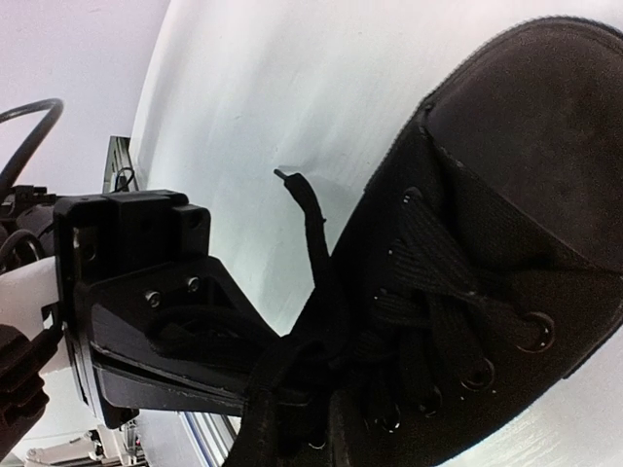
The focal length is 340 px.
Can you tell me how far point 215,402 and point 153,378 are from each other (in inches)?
0.90

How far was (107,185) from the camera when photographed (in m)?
0.578

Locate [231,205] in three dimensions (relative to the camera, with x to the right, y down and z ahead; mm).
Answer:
(-53, -21, 239)

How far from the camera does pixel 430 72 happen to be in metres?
0.117

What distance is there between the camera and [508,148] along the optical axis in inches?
2.46

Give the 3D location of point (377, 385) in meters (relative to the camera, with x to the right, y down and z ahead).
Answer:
(0.019, 0.040, 0.081)

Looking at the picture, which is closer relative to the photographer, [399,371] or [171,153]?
[399,371]

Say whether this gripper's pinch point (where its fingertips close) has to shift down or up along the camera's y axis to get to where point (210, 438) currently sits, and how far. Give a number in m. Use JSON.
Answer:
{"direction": "down", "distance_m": 0.142}

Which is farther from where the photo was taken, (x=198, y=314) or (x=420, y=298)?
(x=198, y=314)

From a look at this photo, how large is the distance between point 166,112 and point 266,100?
0.220 m

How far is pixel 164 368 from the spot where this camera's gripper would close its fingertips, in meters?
0.047

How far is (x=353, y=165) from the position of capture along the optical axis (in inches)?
5.91

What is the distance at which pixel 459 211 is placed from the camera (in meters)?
0.072

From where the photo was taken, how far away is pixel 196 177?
0.289 metres

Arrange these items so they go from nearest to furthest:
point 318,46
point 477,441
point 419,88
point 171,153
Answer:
point 477,441 → point 419,88 → point 318,46 → point 171,153

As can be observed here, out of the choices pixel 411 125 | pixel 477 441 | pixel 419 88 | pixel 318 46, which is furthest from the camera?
pixel 318 46

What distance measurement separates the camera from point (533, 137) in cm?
5.8

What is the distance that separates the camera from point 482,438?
0.227 feet

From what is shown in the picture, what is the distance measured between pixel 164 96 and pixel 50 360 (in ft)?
1.212

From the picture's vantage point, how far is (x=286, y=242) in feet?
0.623

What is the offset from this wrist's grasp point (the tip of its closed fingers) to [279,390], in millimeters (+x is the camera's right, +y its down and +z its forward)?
(-10, -5, -2)

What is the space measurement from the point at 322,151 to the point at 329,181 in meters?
0.016

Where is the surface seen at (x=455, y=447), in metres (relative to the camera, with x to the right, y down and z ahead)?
(0.041, 0.057, 0.072)

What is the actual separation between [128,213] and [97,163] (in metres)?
0.553

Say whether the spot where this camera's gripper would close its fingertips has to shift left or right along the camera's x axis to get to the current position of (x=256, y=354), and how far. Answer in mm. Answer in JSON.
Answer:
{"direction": "left", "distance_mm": 18}

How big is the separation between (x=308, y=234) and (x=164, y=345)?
90 mm

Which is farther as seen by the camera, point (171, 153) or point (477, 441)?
point (171, 153)
